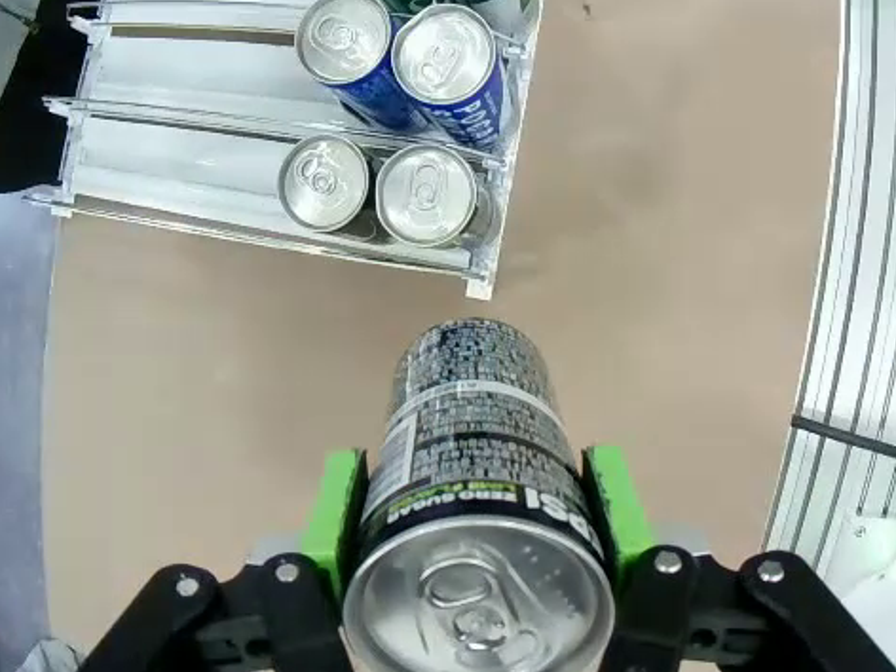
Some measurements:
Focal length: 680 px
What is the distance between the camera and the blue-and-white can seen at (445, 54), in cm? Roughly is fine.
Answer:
approximately 32cm
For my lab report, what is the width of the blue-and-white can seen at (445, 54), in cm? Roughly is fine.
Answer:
approximately 5cm
